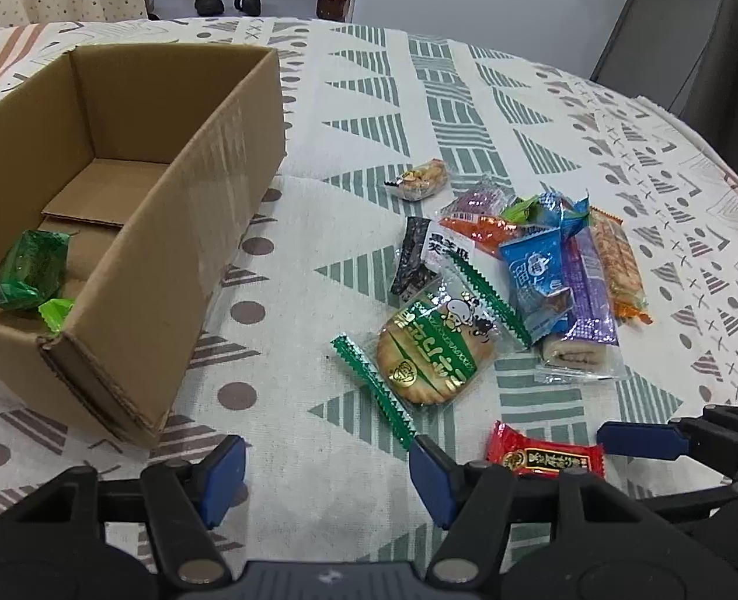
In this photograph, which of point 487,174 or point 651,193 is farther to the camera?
point 651,193

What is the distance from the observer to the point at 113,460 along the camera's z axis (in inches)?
6.26

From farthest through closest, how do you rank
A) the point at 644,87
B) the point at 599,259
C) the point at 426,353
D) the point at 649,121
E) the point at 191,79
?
the point at 644,87 → the point at 649,121 → the point at 599,259 → the point at 191,79 → the point at 426,353

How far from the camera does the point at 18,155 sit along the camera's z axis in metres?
0.188

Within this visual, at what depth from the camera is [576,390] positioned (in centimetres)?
22.8

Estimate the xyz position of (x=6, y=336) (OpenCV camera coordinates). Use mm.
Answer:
(-94, 7, 84)

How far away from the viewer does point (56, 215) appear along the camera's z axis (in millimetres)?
223

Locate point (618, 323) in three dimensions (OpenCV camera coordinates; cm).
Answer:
(17.7, 1.3, 27.1)

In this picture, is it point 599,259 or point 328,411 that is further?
point 599,259

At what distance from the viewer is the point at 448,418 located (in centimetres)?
20.5

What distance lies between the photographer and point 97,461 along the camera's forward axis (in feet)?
0.514

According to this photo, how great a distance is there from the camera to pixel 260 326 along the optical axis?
0.215 meters

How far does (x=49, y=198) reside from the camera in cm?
23.0

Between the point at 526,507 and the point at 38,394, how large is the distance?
0.501 feet

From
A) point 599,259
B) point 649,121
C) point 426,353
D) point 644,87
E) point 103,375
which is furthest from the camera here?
point 644,87

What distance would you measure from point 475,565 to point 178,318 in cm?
13.5

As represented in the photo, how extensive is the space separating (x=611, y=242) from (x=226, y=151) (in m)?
0.272

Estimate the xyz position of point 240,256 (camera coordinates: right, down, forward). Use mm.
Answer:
(-72, -25, 238)

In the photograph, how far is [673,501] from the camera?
0.230 ft

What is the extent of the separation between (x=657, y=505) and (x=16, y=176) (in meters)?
0.324

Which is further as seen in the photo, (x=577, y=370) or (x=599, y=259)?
(x=599, y=259)

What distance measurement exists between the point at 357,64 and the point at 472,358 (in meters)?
0.372

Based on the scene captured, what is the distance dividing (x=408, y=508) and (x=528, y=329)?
120 millimetres
